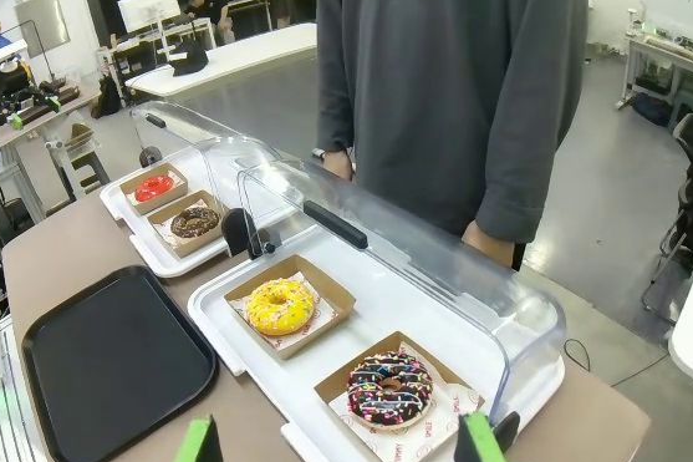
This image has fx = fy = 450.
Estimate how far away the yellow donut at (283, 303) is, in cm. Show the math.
True size ≈ 8.5 cm
Opposite edges: (248, 312), (312, 302)
Size in pixels = √((312 − 248)² + (312 − 302)²) = 65 px
Depth = focal length × true size / size in pixels = 450 × 8.5 / 65 = 58.8 cm
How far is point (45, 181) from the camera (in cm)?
301.4
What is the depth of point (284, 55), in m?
1.77
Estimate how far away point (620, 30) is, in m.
3.43
